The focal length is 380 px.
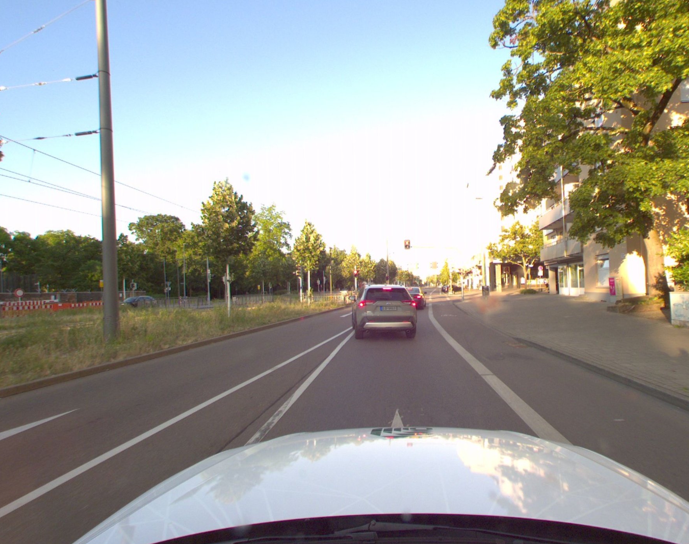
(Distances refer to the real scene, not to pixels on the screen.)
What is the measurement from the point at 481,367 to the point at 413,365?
1.34m

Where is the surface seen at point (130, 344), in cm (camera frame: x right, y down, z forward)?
(-539, 185, 1055)

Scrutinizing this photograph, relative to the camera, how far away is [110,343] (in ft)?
33.9

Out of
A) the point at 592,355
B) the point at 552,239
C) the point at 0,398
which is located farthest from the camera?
the point at 552,239

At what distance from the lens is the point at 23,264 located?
74.1 metres

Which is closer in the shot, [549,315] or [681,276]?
[681,276]

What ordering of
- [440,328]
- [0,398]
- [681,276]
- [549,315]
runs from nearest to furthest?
[0,398] < [681,276] < [440,328] < [549,315]

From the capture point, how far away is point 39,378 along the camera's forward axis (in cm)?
698

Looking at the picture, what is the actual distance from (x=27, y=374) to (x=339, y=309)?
19365mm

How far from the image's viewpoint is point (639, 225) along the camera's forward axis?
13.5 meters

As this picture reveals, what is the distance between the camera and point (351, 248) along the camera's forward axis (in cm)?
4747

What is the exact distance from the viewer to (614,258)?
18.0 m

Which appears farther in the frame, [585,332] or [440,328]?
[440,328]

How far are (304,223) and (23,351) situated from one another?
1914 centimetres

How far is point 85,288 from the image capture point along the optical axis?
59414 mm

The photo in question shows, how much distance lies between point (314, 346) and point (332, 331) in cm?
348

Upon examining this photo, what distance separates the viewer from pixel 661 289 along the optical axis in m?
13.3

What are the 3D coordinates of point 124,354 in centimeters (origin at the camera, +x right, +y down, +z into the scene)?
(-465, 179, 891)

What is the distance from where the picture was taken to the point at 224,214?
1624 centimetres

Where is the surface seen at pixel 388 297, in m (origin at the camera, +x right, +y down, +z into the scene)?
(1.31, 0.71, 10.64)

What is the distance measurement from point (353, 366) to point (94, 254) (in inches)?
3234

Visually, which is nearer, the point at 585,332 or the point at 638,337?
the point at 638,337

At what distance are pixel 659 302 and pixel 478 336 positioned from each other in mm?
8015
